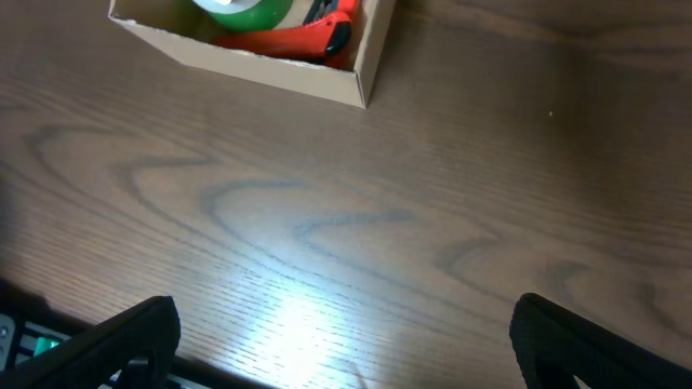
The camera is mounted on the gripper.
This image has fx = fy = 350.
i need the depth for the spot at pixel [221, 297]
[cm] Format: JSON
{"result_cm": 34.2}
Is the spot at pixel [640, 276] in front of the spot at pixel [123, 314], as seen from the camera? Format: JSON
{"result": false}
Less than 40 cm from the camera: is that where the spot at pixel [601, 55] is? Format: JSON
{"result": true}
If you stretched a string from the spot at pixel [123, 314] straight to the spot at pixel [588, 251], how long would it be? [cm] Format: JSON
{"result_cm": 35.1}
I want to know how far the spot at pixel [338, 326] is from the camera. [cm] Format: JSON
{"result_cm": 32.9}
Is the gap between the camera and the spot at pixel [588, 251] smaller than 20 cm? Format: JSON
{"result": false}
